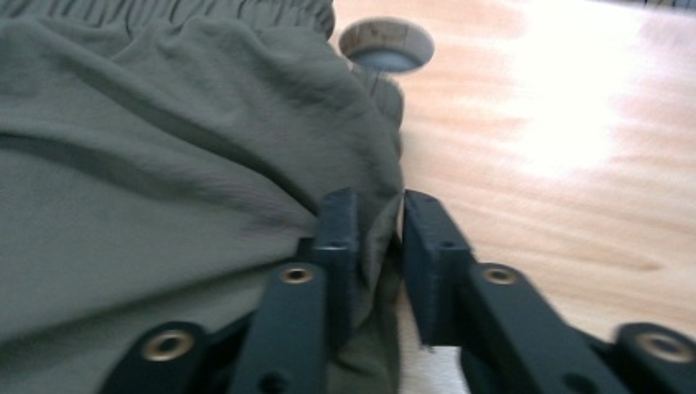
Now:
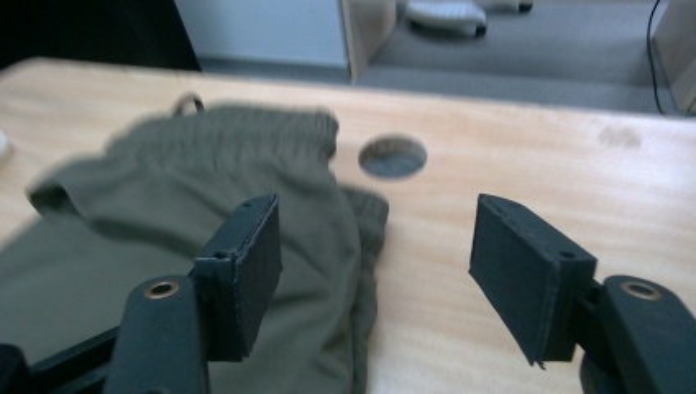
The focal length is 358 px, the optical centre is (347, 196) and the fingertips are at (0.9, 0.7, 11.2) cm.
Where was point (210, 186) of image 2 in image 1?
[125, 63]
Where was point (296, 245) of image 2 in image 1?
[273, 173]
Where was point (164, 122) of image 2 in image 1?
out of view
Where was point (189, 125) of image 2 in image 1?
out of view
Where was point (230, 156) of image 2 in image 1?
[159, 14]
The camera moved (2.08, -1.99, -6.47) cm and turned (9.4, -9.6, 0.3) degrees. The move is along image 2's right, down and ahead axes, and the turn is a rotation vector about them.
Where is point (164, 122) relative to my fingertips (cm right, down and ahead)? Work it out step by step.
In image 1: out of view, so can't triangulate
Depth by eye ≈ 24.0 cm
Right of the camera = (x − centre x) × depth / focal length = (164 − 347) × 24.0 / 358 = -12.3 cm
Down from the camera = (y − centre y) × depth / focal length = (122 − 196) × 24.0 / 358 = -5.0 cm
Offset = (right, down, depth) − fingertips = (-12.3, -5.0, 24.0) − (0.9, 0.7, 11.2) = (-13.2, -5.7, 12.8) cm
Would closing now pinch that exact spot? no
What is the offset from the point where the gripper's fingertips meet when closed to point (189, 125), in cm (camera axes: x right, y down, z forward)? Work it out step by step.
In image 1: out of view, so can't triangulate
Depth by eye ≈ 23.5 cm
Right of the camera = (x − centre x) × depth / focal length = (189 − 347) × 23.5 / 358 = -10.4 cm
Down from the camera = (y − centre y) × depth / focal length = (125 − 196) × 23.5 / 358 = -4.7 cm
Offset = (right, down, depth) − fingertips = (-10.4, -4.7, 23.5) − (0.9, 0.7, 11.2) = (-11.3, -5.4, 12.3) cm
Would closing now pinch that exact spot? no
